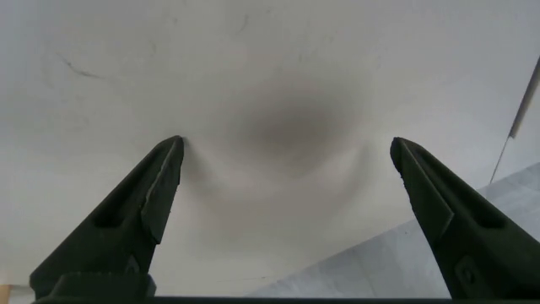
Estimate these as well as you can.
camera-to-surface at <187, 69> distance:
10.6 centimeters
camera-to-surface at <101, 114> distance:
10.9 centimeters
camera-to-surface at <180, 132> distance:
13.2 centimeters
camera-to-surface at <419, 60> distance:
15.0 centimeters
camera-to-surface at <276, 59> distance:
11.7 centimeters
camera-to-surface at <267, 211> distance:
23.1 centimeters
camera-to-surface at <16, 245> distance:
15.5 centimeters
